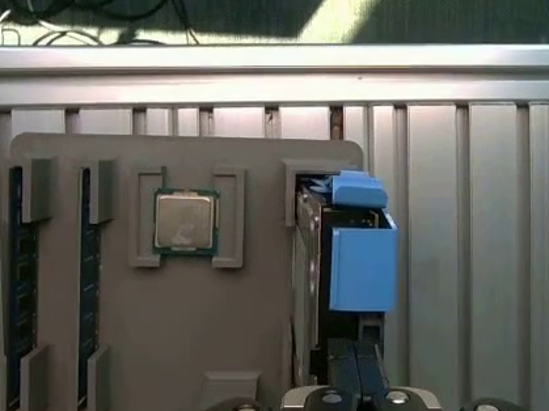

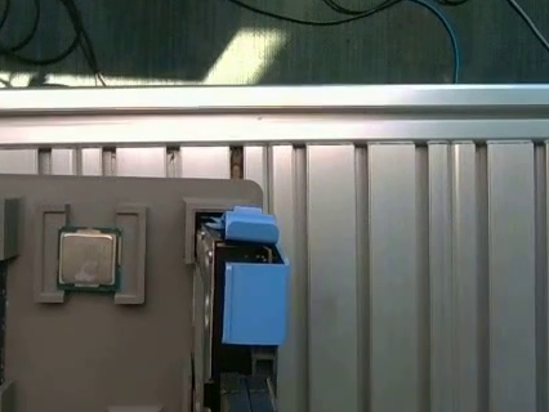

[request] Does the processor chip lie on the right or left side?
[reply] Left
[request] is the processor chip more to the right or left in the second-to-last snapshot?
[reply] Left
